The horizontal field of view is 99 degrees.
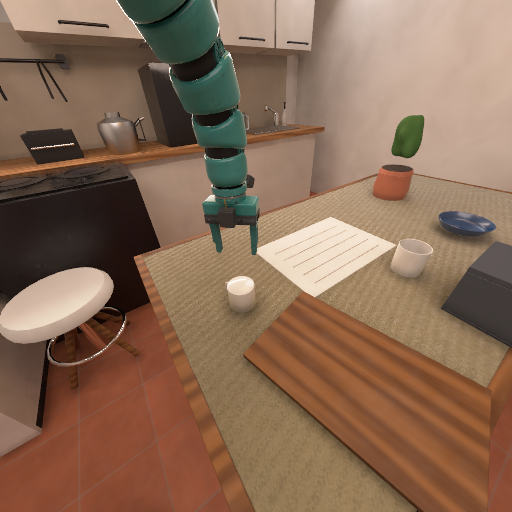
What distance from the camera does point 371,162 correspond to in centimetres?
251.1

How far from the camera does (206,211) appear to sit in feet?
1.454

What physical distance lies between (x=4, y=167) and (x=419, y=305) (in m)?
2.476

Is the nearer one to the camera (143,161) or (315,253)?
(315,253)

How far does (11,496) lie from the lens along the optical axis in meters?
0.860

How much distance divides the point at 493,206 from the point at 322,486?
144.0 centimetres

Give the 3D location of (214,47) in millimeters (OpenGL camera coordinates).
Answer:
(-50, 250, -258)

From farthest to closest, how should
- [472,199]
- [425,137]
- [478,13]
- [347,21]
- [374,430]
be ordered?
1. [347,21]
2. [425,137]
3. [478,13]
4. [472,199]
5. [374,430]

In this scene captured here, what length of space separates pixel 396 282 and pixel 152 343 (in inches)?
54.91

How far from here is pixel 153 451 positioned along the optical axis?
952 mm

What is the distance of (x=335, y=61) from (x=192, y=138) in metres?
1.943

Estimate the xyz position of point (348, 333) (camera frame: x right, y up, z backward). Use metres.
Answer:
(0.226, -0.190, -0.527)

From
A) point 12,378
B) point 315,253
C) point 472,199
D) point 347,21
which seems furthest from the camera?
point 347,21

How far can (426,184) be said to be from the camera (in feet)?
4.458

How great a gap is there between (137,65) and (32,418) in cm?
258.7

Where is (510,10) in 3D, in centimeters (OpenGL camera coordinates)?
(168.4, 162.5, -142.5)

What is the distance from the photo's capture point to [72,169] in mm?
1378

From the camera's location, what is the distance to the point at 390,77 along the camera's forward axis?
2077 millimetres

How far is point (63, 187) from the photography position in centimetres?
109.6

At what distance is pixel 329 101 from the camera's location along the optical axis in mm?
2658

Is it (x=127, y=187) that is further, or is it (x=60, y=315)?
(x=127, y=187)

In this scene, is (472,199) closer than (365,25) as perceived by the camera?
Yes

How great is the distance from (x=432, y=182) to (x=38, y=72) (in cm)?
291.0
